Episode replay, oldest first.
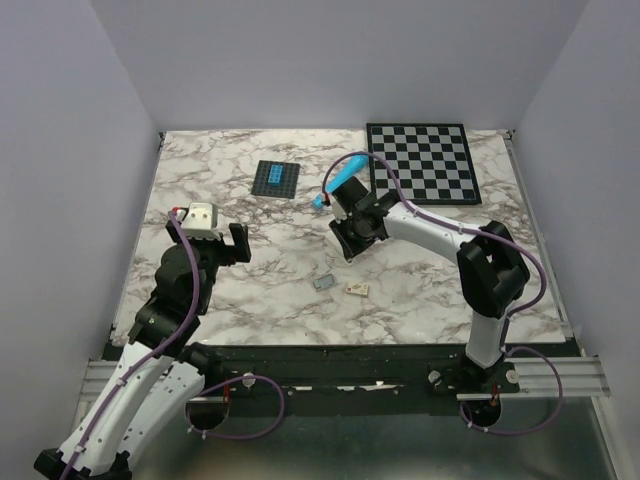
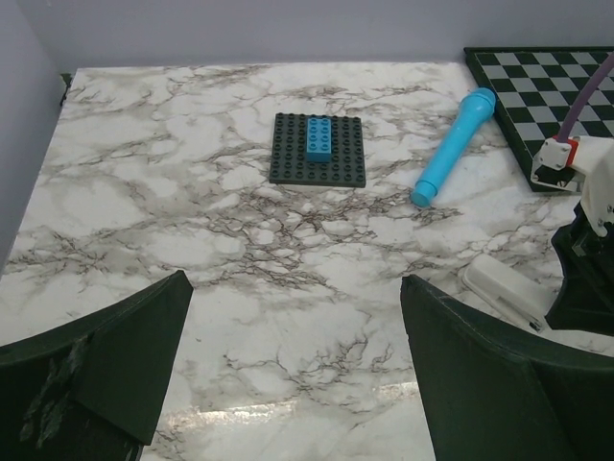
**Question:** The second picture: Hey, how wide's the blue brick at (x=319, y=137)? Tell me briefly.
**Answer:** The blue brick at (x=319, y=137) has a width of 3.3 centimetres.

